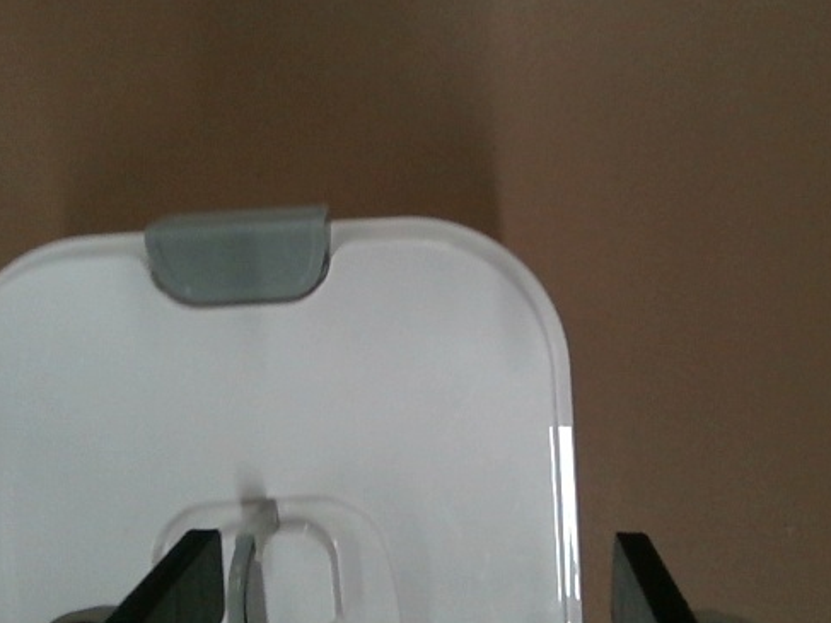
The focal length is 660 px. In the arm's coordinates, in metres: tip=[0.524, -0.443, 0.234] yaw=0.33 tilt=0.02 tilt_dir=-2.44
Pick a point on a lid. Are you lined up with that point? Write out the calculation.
Lid: at (369, 430)
Going straight down, the gripper lands at: (435, 465)
Offset right in the picture: about -0.024 m
Offset up in the picture: about 0.014 m
Picture right, in the arm's axes = (cos(yaw), sin(yaw)) = (cos(0.33), sin(0.33)) = (0.946, 0.324)
Picture up, in the arm's axes = (-sin(yaw), cos(yaw)) = (-0.324, 0.946)
Move = offset right * picture right + offset up * picture up = -0.024 * (0.946, 0.324) + 0.014 * (-0.324, 0.946) = (-0.027, 0.005) m
New position = tip + move = (0.524, -0.443) + (-0.027, 0.005) = (0.497, -0.438) m
Distance to move = sqrt((-0.027)^2 + 0.005^2) = 0.027 m
Lined up (within 0.02 m)? 0.027 >= 0.02, so no
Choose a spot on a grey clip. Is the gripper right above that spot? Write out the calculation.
Grey clip: at (236, 258)
Going straight down, the gripper lands at: (435, 465)
Offset right in the picture: about -0.067 m
Offset up in the picture: about 0.078 m
Picture right, in the arm's axes = (cos(yaw), sin(yaw)) = (cos(0.33), sin(0.33)) = (0.946, 0.324)
Picture up, in the arm's axes = (-sin(yaw), cos(yaw)) = (-0.324, 0.946)
Move = offset right * picture right + offset up * picture up = -0.067 * (0.946, 0.324) + 0.078 * (-0.324, 0.946) = (-0.089, 0.052) m
New position = tip + move = (0.524, -0.443) + (-0.089, 0.052) = (0.435, -0.391) m
Distance to move = sqrt((-0.089)^2 + 0.052^2) = 0.103 m
Lined up (within 0.02 m)? 0.103 >= 0.02, so no
